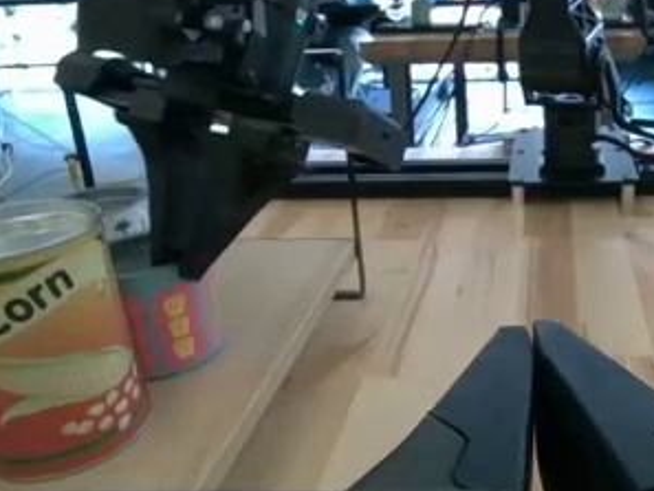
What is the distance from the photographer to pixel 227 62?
343 millimetres

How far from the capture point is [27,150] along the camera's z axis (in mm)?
3949

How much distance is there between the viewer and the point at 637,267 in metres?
0.52

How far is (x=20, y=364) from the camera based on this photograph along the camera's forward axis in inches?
11.85

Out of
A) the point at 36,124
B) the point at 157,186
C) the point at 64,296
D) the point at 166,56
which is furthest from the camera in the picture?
the point at 36,124

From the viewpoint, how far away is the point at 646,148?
0.70m

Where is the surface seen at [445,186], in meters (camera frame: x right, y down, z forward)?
(0.121, -0.060, 0.711)

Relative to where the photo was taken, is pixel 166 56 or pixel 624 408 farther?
pixel 166 56

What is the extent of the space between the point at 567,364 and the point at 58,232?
25.6 centimetres

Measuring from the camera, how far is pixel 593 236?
0.58 metres

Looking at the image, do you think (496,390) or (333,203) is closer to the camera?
(496,390)

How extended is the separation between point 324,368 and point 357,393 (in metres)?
0.04

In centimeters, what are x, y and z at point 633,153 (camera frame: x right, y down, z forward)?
(31.2, -9.5, 68.6)

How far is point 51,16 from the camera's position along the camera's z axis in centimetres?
395.1

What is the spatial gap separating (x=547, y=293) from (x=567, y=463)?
438mm

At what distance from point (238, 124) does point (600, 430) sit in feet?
0.94

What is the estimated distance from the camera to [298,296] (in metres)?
0.45

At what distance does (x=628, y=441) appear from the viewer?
0.210 ft

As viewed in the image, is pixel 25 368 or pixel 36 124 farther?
pixel 36 124

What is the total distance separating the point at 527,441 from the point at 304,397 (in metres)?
0.36

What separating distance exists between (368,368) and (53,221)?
8.05 inches

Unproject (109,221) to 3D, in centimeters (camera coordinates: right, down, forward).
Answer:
(-12.7, -1.5, 45.7)

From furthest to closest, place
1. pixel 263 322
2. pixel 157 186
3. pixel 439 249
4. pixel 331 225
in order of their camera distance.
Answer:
pixel 331 225, pixel 439 249, pixel 263 322, pixel 157 186
